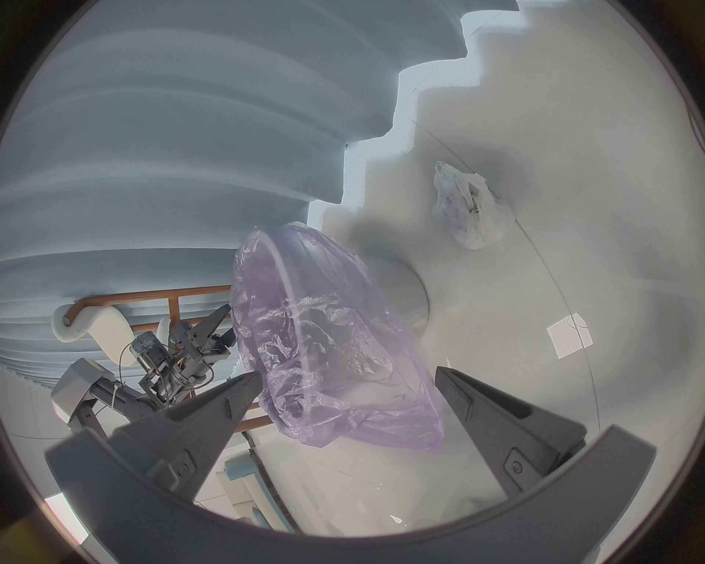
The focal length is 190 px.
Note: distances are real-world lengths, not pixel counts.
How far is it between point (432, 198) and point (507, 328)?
23.0 centimetres

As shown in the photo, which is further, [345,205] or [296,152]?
[345,205]

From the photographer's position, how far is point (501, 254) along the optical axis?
217mm

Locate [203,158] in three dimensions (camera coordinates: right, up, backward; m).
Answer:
(-0.226, 0.188, -0.211)

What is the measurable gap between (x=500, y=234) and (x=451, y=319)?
14.4 centimetres

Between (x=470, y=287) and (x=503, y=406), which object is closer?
(x=503, y=406)

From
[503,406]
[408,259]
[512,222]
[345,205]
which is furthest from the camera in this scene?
[345,205]

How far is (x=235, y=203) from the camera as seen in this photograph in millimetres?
372

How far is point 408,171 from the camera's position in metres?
0.314

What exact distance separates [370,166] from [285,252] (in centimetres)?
33.1

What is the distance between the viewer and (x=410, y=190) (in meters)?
0.314

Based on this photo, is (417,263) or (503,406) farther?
(417,263)

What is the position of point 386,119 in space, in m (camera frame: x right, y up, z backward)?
(0.061, 0.292, -0.276)

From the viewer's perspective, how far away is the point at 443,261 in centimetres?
28.1

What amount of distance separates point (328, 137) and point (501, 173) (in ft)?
1.109

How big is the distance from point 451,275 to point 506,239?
96mm

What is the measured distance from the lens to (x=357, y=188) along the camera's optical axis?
0.409 m

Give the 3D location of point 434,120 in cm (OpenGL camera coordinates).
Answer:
(14.9, 29.4, -26.5)

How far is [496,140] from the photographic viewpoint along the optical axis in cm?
19.8

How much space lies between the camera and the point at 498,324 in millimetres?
221

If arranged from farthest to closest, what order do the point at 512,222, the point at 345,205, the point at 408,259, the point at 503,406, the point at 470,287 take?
the point at 345,205, the point at 408,259, the point at 470,287, the point at 512,222, the point at 503,406

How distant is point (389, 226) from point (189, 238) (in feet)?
1.376

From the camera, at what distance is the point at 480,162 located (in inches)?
8.75
